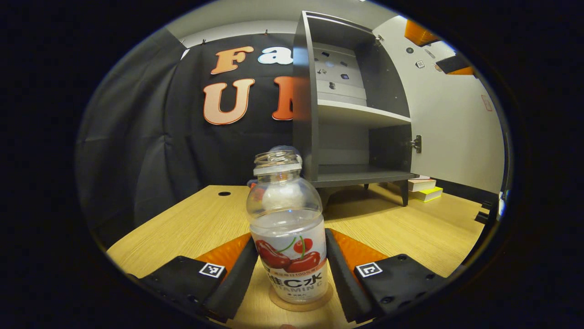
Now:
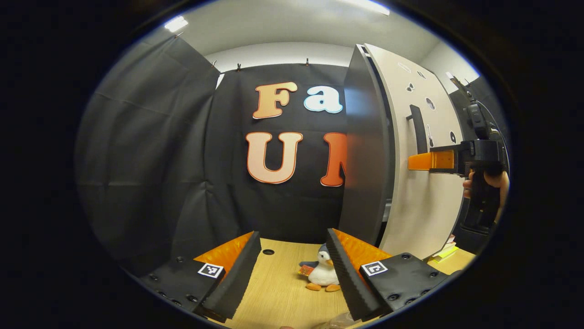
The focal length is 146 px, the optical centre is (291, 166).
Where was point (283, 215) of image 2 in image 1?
[238, 156]
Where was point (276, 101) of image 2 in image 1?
[233, 60]
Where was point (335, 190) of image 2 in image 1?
[286, 124]
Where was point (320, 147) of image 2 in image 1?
[271, 88]
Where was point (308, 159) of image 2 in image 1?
[260, 98]
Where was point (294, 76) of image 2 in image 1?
[252, 42]
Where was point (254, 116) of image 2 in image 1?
[212, 72]
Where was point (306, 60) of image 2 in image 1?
[265, 31]
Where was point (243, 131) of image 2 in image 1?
[201, 86]
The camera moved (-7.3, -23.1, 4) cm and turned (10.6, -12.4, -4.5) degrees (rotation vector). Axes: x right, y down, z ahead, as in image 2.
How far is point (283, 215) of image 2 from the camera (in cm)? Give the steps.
Same point in image 1: (238, 156)
Lens distortion: too large to triangulate
Estimated depth ≈ 73.7 cm
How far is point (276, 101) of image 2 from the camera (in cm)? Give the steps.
Same point in image 1: (233, 60)
Lens distortion: too large to triangulate
Estimated depth ≈ 82.0 cm
